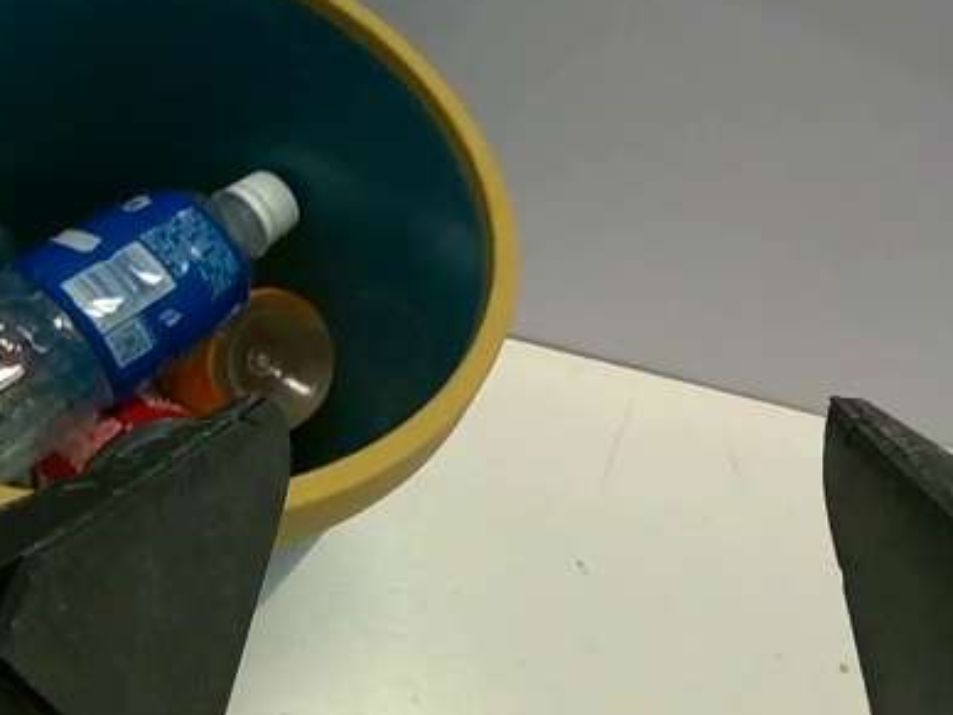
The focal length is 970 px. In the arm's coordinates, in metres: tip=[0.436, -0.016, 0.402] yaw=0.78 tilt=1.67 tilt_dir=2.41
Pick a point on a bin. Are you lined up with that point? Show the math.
Bin: pixel (45, 52)
Spot straight below the gripper: below the picture
Error right in the picture ≈ -0.145 m
Error up in the picture ≈ 0.226 m
Picture right, in the arm's axes = (cos(yaw), sin(yaw)) = (cos(0.78), sin(0.78)) = (0.711, 0.703)
Picture up, in the arm's axes = (-sin(yaw), cos(yaw)) = (-0.703, 0.711)
Move = error right × picture right + error up × picture up = -0.145 × (0.711, 0.703) + 0.226 × (-0.703, 0.711) = (-0.262, 0.059) m
Target = tip + move = (0.436, -0.016) + (-0.262, 0.059) = (0.174, 0.043) m
Length of the move = √((-0.262)² + 0.059²) = 0.269 m
Lined up (within 0.02 m)? 0.269 ≥ 0.02, so no
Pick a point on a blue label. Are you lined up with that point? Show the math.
Blue label: pixel (148, 276)
Spot straight below the gripper: below the picture
Error right in the picture ≈ -0.079 m
Error up in the picture ≈ 0.157 m
Picture right, in the arm's axes = (cos(yaw), sin(yaw)) = (cos(0.78), sin(0.78)) = (0.711, 0.703)
Picture up, in the arm's axes = (-sin(yaw), cos(yaw)) = (-0.703, 0.711)
Move = error right × picture right + error up × picture up = -0.079 × (0.711, 0.703) + 0.157 × (-0.703, 0.711) = (-0.167, 0.056) m
Target = tip + move = (0.436, -0.016) + (-0.167, 0.056) = (0.269, 0.040) m
Length of the move = √((-0.167)² + 0.056²) = 0.176 m
Lined up (within 0.02 m)? 0.176 ≥ 0.02, so no
